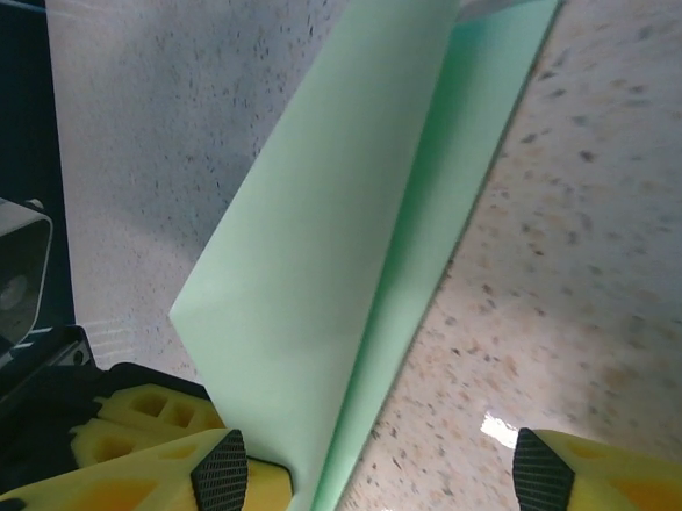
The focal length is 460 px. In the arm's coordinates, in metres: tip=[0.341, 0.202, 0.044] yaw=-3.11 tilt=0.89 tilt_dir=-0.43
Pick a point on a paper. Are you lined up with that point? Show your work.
Paper: pixel (337, 232)
Going straight down, the gripper lands at: (485, 405)
Gap right in the picture ≈ -0.023 m
Gap up in the picture ≈ 0.045 m
Picture right, in the arm's axes = (cos(yaw), sin(yaw)) = (cos(-3.11), sin(-3.11)) = (-1.000, -0.032)
Picture up, in the arm's axes = (-sin(yaw), cos(yaw)) = (0.032, -1.000)
Move = gap right × picture right + gap up × picture up = -0.023 × (-1.000, -0.032) + 0.045 × (0.032, -1.000) = (0.024, -0.044) m
Goal = tip + move = (0.341, 0.202) + (0.024, -0.044) = (0.365, 0.158) m
Distance to move = √(0.024² + (-0.044)²) = 0.050 m
Lined up (within 0.02 m)? 0.050 ≥ 0.02, so no
